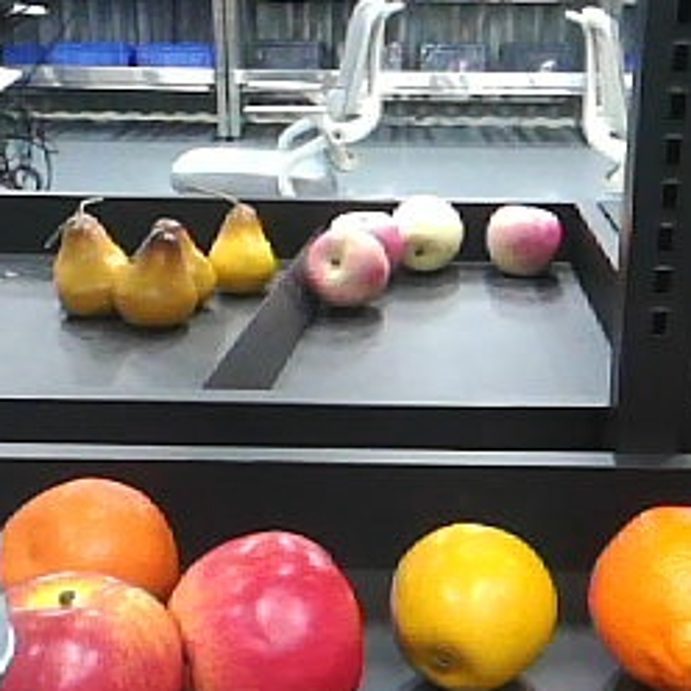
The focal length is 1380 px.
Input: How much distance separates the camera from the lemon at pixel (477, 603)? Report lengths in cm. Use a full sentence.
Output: The camera sees the lemon at pixel (477, 603) at a depth of 67.6 centimeters.
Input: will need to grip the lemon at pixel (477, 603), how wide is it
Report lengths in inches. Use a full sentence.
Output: Side to side, the width of the lemon at pixel (477, 603) is about 3.2 inches.
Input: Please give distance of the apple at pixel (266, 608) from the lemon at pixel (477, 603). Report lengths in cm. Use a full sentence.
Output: Measured in 3D, the distance from the apple at pixel (266, 608) to the lemon at pixel (477, 603) is 11.1 centimeters.
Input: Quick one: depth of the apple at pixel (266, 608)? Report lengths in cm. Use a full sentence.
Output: The apple at pixel (266, 608) has a depth from the camera of 62.3 centimeters.
